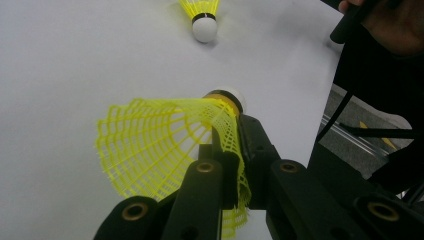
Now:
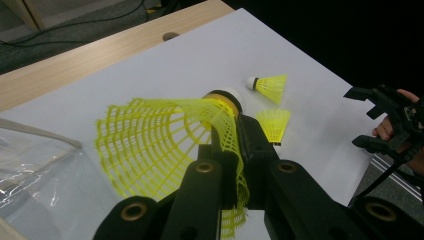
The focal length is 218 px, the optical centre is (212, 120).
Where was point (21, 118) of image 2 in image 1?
out of view
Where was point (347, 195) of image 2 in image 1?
[322, 92]
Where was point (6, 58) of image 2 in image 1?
out of view
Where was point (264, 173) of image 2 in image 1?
on the gripper
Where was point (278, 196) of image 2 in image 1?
on the gripper
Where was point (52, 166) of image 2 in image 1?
out of view
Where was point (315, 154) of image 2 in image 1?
[269, 46]
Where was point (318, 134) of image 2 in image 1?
[269, 26]
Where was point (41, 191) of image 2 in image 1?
out of view
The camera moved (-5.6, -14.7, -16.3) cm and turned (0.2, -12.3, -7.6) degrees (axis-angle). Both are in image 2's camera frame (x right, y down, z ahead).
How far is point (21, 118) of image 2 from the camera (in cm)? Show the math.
Same point in image 1: out of view, so can't triangulate
Estimated depth: about 34.4 cm
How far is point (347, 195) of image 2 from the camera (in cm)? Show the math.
Same point in image 1: (322, 92)
Lens distortion: small
With the camera's turn undone = (322, 92) rotated by (-0.2, 12.3, 7.6) degrees = (392, 109)
Shift in y = 109 - 195 = -86 px
Pixels from centre = 109 - 120 = -11 px
Depth = (focal length * move down - pixels from centre * move ahead) / shift = (218 * (-14.7) - (-11) * (-16.3)) / (-86) = (-3204.6 - 179.3) / (-86) = -3383.9 / (-86) = 39.3 cm
